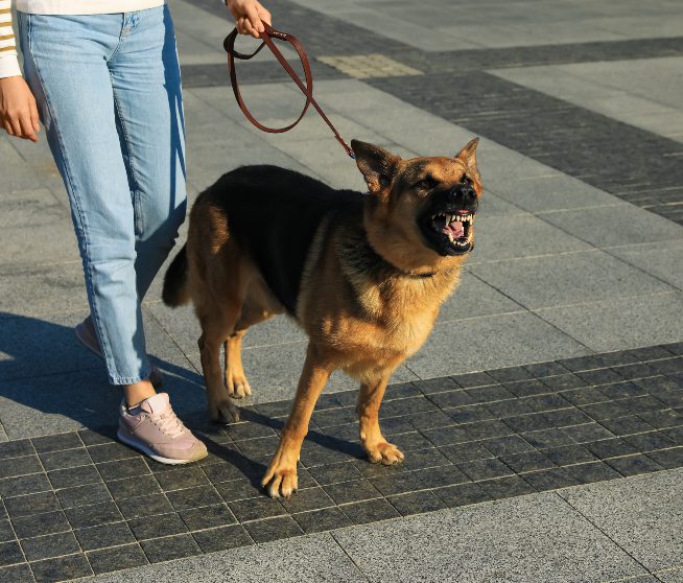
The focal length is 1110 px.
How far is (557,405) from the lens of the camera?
4.98 m

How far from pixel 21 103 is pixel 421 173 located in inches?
58.7

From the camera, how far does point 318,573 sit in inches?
147

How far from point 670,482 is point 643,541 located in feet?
1.56

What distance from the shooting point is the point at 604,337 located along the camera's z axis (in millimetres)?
5715

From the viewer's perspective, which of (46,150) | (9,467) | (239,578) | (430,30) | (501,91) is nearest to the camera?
(239,578)

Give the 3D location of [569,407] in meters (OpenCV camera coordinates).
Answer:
(1.02, 0.52, 4.96)

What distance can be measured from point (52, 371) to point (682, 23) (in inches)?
486

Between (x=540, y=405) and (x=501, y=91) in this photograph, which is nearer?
(x=540, y=405)

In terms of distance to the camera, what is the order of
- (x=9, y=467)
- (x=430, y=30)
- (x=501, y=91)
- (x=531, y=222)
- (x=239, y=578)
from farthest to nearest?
1. (x=430, y=30)
2. (x=501, y=91)
3. (x=531, y=222)
4. (x=9, y=467)
5. (x=239, y=578)

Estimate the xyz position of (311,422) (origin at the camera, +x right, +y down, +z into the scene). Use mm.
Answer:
(-129, 569, 4832)

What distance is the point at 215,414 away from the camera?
4812 mm

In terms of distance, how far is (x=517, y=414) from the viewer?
4.90 m

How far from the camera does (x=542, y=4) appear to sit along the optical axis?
1678cm

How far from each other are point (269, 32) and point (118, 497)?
1932 millimetres

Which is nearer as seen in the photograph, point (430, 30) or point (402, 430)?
point (402, 430)

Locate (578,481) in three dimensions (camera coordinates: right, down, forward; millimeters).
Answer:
(928, 744, 4363)

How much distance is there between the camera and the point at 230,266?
182 inches

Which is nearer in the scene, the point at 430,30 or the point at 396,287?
the point at 396,287

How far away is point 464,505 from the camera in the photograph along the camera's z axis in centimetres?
418

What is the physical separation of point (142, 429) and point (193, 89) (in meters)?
7.08

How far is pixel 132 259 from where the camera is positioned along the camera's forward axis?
450cm

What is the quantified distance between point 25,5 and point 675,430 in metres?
3.15
